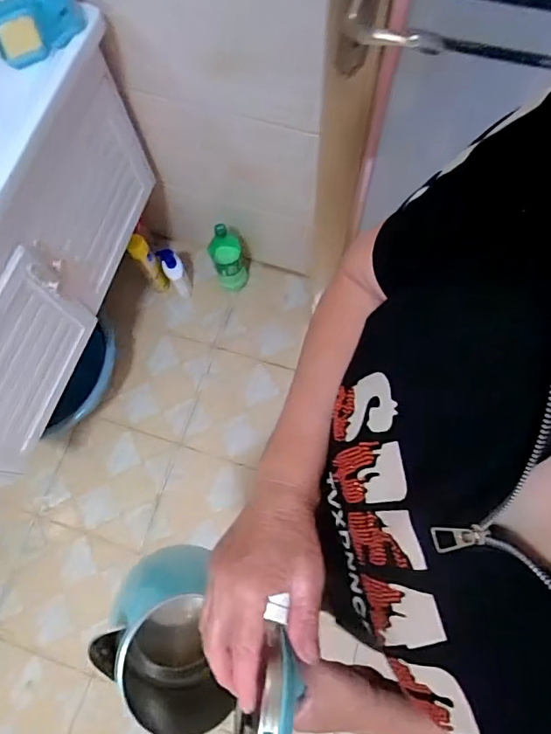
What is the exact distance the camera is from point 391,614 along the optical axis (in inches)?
11.91

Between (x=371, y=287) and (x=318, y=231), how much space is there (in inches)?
43.06

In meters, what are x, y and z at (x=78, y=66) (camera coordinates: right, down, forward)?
(-0.343, -0.523, 0.862)

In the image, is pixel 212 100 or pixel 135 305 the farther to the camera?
pixel 135 305

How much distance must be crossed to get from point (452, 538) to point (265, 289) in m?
1.34

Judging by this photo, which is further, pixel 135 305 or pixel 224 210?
pixel 135 305

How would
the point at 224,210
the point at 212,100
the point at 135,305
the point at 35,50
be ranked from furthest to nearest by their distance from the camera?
the point at 135,305, the point at 224,210, the point at 212,100, the point at 35,50

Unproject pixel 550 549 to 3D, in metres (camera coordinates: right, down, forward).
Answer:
(0.125, 0.083, 0.226)

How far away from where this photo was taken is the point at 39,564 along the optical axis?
1366mm

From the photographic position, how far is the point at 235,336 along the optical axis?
1507mm

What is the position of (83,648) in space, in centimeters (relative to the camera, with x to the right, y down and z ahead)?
(-49.4, 72.6, 127.4)

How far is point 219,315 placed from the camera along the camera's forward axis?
1518 mm

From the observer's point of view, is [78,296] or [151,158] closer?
[78,296]

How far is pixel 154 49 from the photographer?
2.910 ft

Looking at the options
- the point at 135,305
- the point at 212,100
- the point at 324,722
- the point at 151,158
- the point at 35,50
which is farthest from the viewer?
the point at 135,305

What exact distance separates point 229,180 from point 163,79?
1.046 ft

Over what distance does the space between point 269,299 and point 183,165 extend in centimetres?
48.8

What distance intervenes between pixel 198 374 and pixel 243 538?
114.5 centimetres

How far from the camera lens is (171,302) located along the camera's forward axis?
150.6cm

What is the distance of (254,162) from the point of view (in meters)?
1.18

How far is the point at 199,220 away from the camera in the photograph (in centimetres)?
141.1

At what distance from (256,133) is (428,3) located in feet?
1.94

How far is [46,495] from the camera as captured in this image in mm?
1422
